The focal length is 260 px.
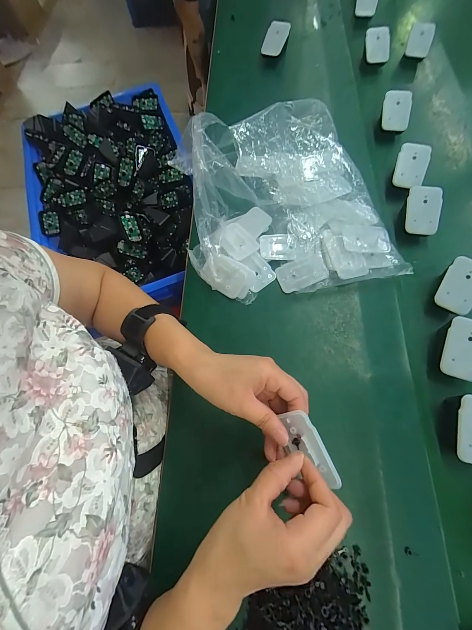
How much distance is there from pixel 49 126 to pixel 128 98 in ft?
0.695

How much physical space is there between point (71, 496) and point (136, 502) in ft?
0.432

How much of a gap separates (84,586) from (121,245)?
22.58 inches

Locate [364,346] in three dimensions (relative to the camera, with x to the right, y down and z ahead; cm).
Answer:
(16.4, 4.0, 33.4)

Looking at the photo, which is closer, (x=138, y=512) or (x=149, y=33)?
(x=138, y=512)

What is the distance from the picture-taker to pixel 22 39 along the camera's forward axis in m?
1.518

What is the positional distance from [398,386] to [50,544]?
0.348 metres

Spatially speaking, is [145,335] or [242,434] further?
[242,434]

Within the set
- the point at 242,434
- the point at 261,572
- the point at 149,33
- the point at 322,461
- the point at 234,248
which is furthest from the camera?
the point at 149,33

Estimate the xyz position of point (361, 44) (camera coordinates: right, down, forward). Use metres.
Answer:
(0.240, -0.518, 0.504)

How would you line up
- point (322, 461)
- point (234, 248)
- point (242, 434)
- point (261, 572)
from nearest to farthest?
point (261, 572) → point (322, 461) → point (234, 248) → point (242, 434)

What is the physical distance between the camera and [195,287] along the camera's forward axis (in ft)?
1.337

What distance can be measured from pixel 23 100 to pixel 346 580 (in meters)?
2.371

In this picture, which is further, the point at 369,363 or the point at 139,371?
the point at 369,363

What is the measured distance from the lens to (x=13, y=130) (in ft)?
4.672

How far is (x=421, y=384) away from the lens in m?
0.329

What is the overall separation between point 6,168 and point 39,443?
198.9 cm

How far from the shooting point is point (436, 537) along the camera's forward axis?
10.46 inches

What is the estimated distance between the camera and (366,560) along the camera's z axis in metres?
0.262

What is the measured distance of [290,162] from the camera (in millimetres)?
386

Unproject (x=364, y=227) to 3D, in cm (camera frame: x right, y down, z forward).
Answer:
(18.1, -12.2, 36.7)

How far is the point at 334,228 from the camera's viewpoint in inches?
14.90

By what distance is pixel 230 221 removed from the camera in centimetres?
41.4
